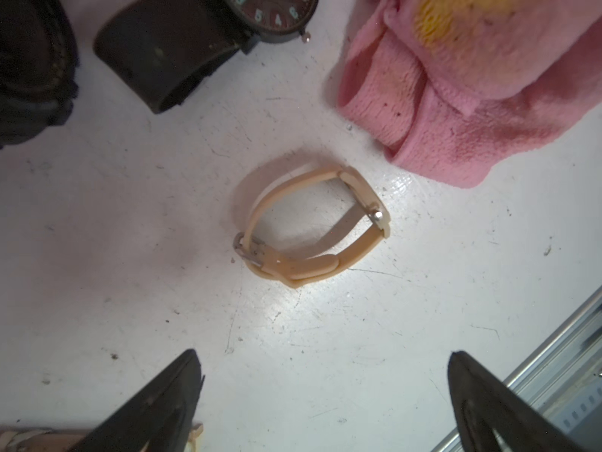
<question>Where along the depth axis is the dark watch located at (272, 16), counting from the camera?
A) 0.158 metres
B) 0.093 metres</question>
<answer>B)</answer>
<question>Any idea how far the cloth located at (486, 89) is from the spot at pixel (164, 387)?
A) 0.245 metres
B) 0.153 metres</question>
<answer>B)</answer>
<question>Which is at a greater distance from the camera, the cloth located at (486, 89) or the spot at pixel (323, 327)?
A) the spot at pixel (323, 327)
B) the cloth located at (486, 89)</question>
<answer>A)</answer>
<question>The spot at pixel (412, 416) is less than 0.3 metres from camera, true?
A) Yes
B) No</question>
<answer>A)</answer>
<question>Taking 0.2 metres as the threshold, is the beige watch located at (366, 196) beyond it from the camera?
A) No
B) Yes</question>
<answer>A)</answer>
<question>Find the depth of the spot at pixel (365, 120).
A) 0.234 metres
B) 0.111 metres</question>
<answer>B)</answer>
